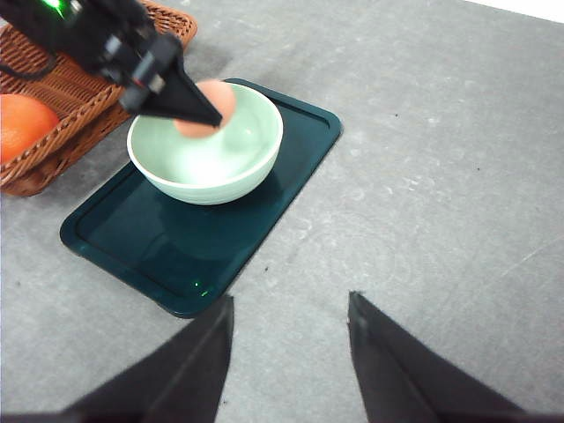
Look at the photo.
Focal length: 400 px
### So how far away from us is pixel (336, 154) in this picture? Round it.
42 cm

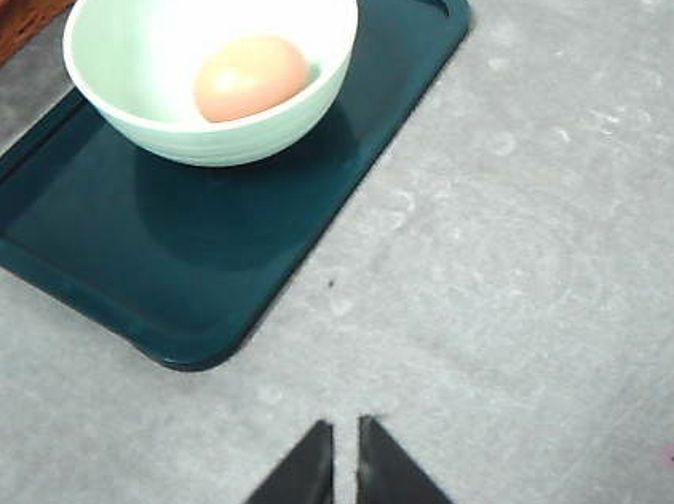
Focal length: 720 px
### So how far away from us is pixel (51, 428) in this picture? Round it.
30 cm

